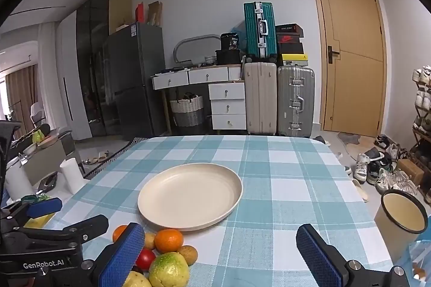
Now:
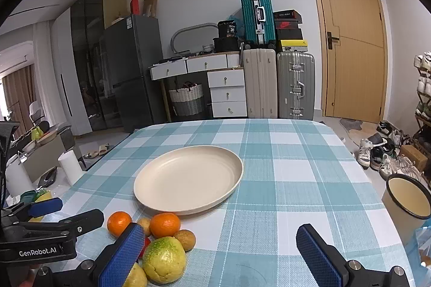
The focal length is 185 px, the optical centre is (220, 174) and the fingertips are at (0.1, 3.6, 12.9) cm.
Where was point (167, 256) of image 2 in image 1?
[172, 270]
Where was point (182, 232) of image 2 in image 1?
[186, 247]
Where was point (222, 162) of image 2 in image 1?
[222, 181]
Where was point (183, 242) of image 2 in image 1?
[186, 257]
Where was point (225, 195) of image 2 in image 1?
[226, 214]
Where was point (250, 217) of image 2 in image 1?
[248, 235]
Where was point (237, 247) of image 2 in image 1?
[235, 262]
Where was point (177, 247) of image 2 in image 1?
[182, 262]
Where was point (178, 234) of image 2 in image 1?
[181, 249]
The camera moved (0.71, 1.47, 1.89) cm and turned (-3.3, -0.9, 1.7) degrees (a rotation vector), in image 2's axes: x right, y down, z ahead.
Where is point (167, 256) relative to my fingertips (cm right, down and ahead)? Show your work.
In image 1: (172, 270)
Lens distortion: large, but it has little effect on this depth
With the camera's turn undone = (172, 270) rotated by (3.3, 0.9, -1.7) degrees = (179, 258)
Shift in x = 179 - 167 = 12 px
Pixels from centre = 179 - 220 = -41 px
Depth = (focal length · move right - pixels from centre · move ahead) / shift = (185 · 0.71 - (-41) · 1.89) / 12 = (131.35 - (-77.49)) / 12 = 208.84 / 12 = 17.4 cm
Right of the camera ≈ -5.5 cm
Down from the camera ≈ 8.5 cm
From the fingertips = (right, down, depth) - fingertips = (-5.5, 8.5, 17.4) - (0.1, 3.6, 12.9) = (-5.6, 4.9, 4.5) cm
Between the fingers? no
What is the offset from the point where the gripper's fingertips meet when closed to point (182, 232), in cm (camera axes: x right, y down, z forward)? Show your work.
In image 1: (186, 247)
Lens distortion: too large to triangulate
Depth ≈ 22.5 cm
Right of the camera ≈ -4.8 cm
Down from the camera ≈ 7.3 cm
From the fingertips = (right, down, depth) - fingertips = (-4.8, 7.3, 22.5) - (0.1, 3.6, 12.9) = (-4.9, 3.7, 9.6) cm
Between the fingers? no
